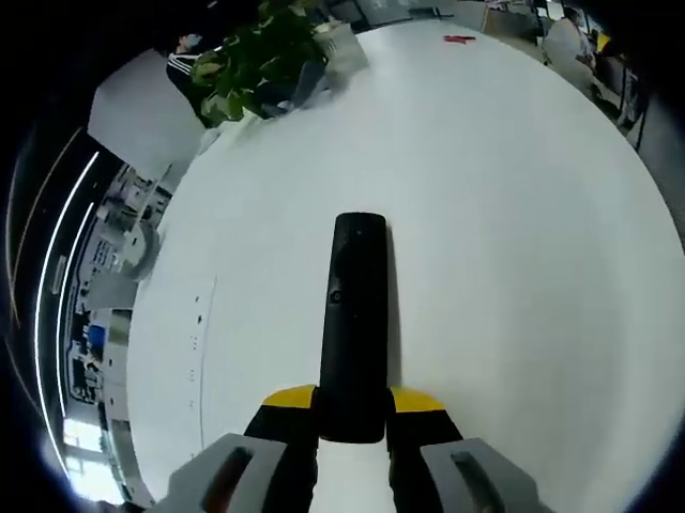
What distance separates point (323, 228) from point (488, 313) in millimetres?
152

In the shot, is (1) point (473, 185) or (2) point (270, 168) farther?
(2) point (270, 168)

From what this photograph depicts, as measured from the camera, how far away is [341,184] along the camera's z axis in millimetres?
212

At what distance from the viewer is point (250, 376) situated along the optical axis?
0.587 feet

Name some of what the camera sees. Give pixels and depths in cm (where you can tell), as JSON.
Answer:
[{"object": "potted green plant", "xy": [268, 53]}, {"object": "long black remote control", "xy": [354, 321], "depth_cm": 12.5}]

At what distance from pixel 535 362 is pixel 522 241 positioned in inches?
3.27

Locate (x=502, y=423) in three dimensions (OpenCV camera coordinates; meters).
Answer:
(0.091, 0.091, 0.093)

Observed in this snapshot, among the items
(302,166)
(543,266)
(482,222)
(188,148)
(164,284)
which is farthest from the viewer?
(188,148)

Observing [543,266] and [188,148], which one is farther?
[188,148]

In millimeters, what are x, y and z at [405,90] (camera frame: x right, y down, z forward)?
(75, -272, 244)

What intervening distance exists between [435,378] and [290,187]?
0.24m

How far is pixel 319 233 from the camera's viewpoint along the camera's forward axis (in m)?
0.20

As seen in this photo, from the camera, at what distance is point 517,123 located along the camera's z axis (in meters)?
0.15

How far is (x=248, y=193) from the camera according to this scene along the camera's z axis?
289mm

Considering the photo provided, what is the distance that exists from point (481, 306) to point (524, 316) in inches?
1.25

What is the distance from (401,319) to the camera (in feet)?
0.47

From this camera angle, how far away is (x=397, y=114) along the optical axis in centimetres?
22.5

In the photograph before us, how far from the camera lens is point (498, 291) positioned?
12.4 cm
